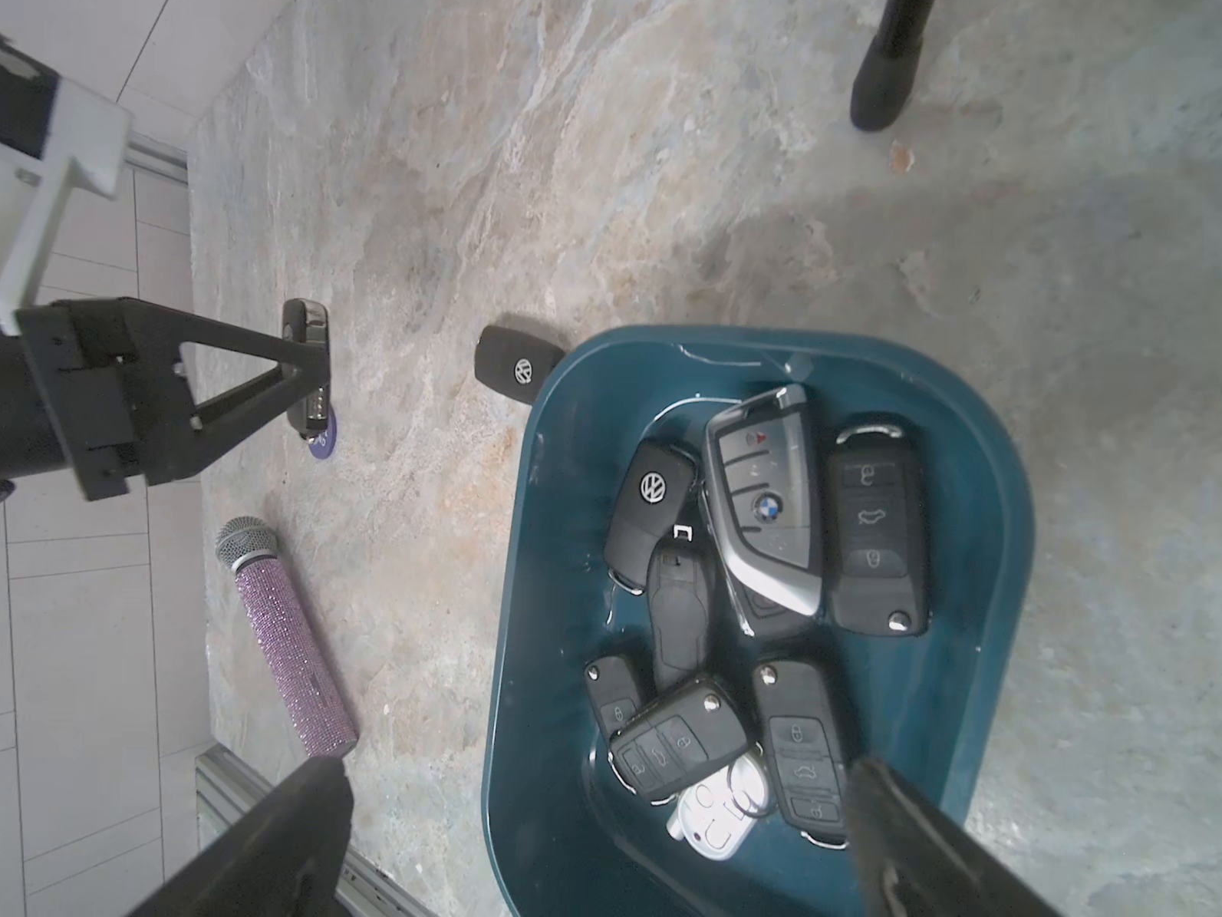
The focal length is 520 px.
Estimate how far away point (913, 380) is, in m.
0.133
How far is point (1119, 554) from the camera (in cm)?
15.8
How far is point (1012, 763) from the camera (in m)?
0.175
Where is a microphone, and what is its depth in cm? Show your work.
Position in the image: (247, 541)
Endpoints: (234, 519), (341, 755)
Size in the image = √((341 - 234)² + (755 - 519)²) = 259 px
Real size ≈ 24.0 cm
Distance = focal length · real size / size in the image = 520 · 24.0 / 259 = 48.2 cm
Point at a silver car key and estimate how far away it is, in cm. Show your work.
Position in the image: (759, 435)
Endpoints: (754, 397), (773, 602)
Size in the image = √((773 - 754)² + (602 - 397)²) = 206 px
Real size ≈ 7.3 cm
Distance = focal length · real size / size in the image = 520 · 7.3 / 206 = 18.4 cm
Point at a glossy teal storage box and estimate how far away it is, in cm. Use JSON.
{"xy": [584, 854], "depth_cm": 26.0}
